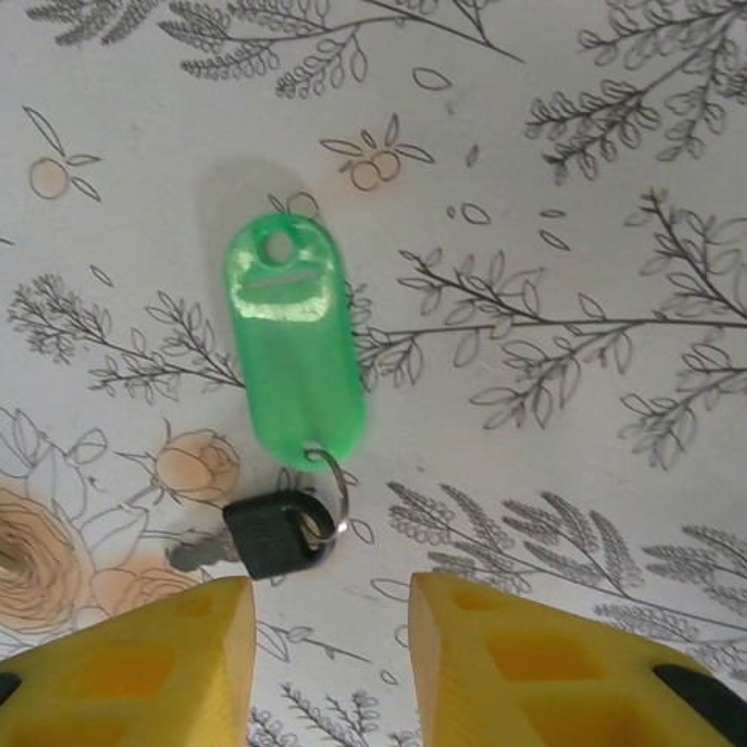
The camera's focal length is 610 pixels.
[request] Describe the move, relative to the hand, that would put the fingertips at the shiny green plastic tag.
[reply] 0.007 meters left / 0.033 meters up / 0.037 meters forward
